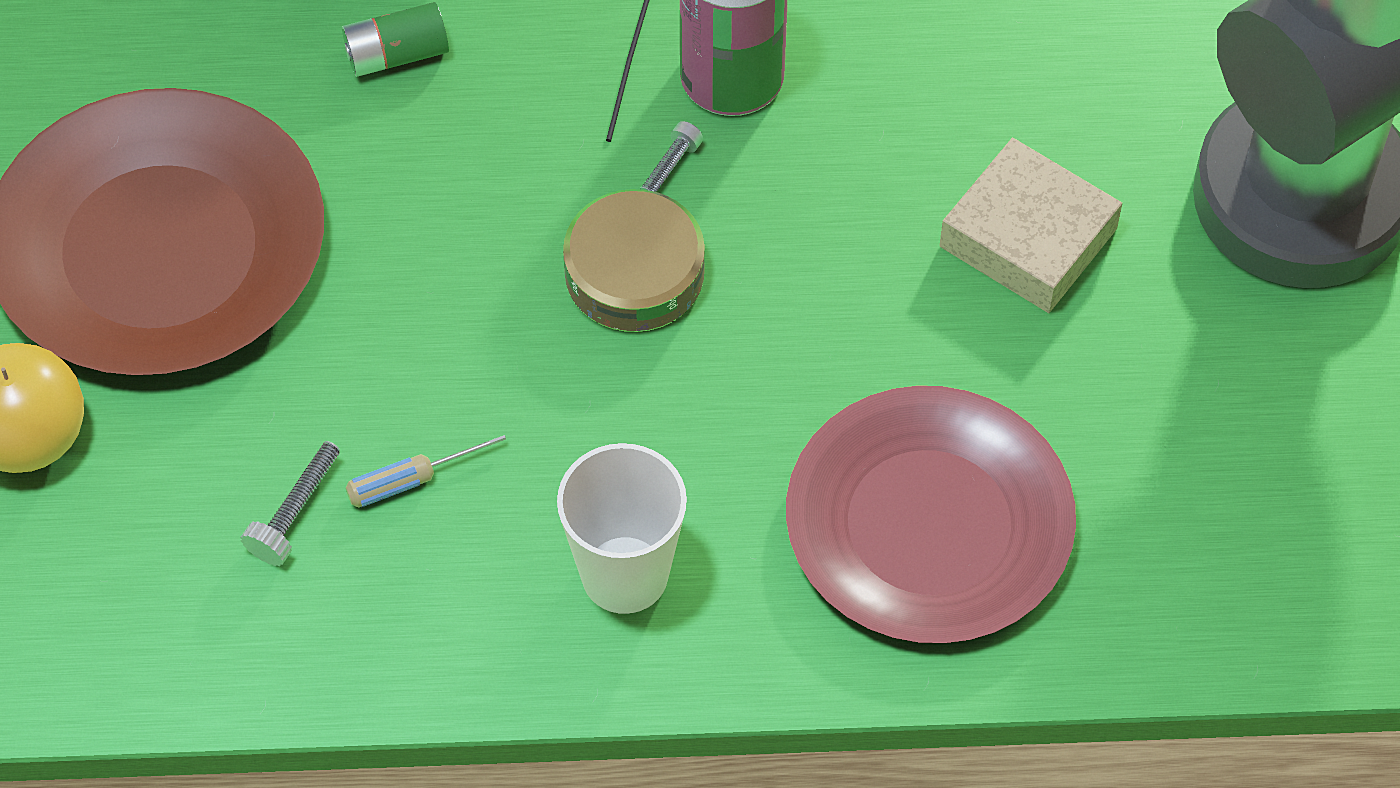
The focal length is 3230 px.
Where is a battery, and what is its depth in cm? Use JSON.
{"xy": [395, 39], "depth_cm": 202.3}
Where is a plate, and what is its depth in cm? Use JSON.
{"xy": [930, 514], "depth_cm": 188.7}
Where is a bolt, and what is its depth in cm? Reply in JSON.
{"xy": [680, 145], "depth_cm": 200.3}
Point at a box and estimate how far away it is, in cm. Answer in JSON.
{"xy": [1030, 224], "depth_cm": 195.5}
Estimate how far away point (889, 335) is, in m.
1.952
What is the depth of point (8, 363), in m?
1.861
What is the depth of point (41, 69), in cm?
204.7
